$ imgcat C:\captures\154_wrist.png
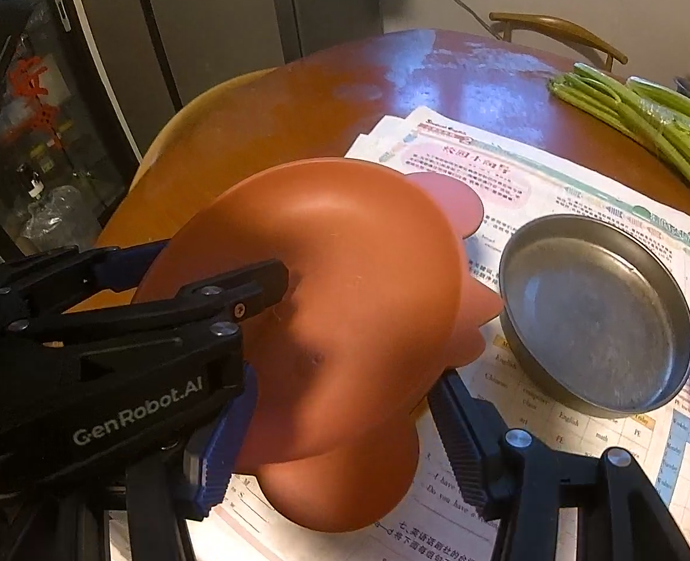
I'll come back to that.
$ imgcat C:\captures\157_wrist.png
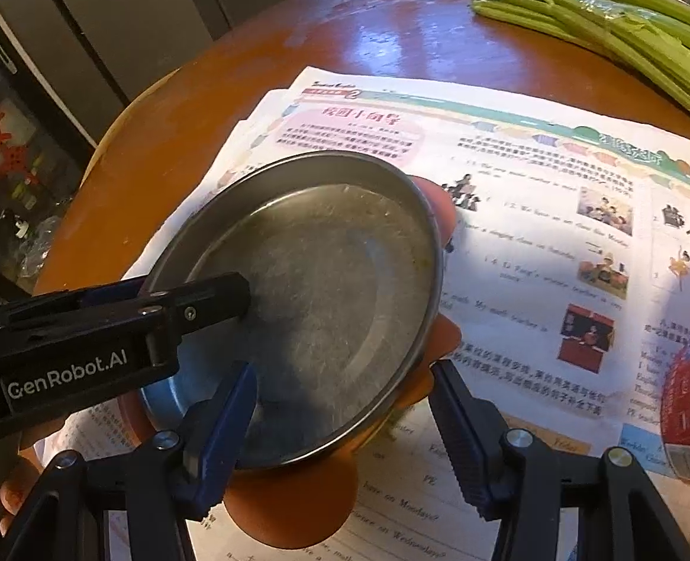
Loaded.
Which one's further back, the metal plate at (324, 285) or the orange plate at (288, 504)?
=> the metal plate
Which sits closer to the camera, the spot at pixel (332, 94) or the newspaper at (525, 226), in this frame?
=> the newspaper at (525, 226)
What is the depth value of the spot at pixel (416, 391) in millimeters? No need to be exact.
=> 115 millimetres
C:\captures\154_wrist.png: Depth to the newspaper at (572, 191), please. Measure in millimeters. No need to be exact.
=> 248 millimetres
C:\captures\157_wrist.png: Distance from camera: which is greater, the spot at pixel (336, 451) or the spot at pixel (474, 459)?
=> the spot at pixel (336, 451)
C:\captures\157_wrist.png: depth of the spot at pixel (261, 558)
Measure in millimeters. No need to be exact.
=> 118 millimetres
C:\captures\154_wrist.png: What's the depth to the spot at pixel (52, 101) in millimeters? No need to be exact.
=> 1024 millimetres
